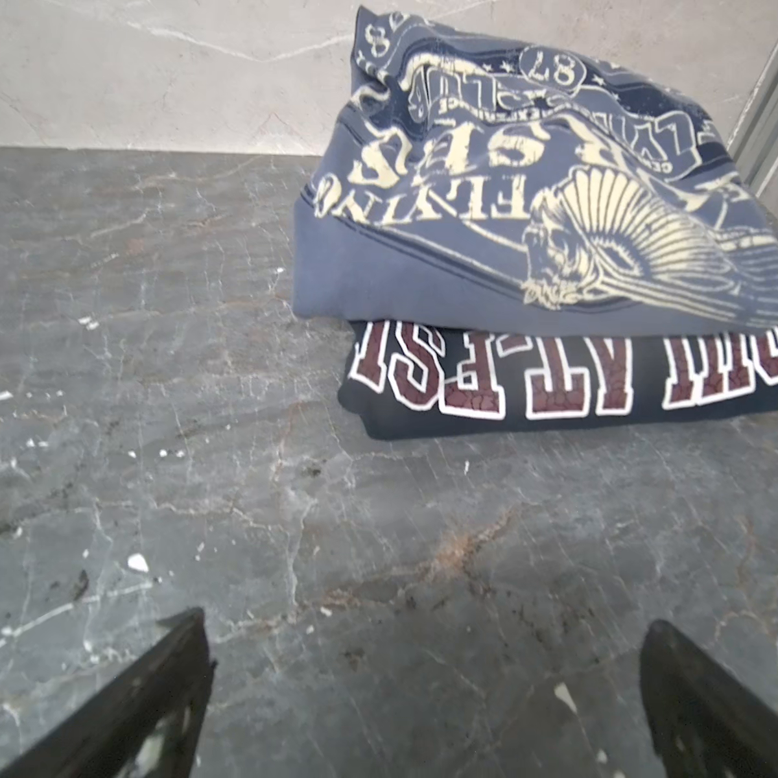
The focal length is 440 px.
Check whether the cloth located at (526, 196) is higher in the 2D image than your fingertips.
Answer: Yes.
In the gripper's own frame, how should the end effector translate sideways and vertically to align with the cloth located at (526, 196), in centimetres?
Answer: The gripper should go 3.8 centimeters to the right and 7.5 centimeters up.
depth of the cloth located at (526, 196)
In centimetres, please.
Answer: That's 16.2 centimeters.
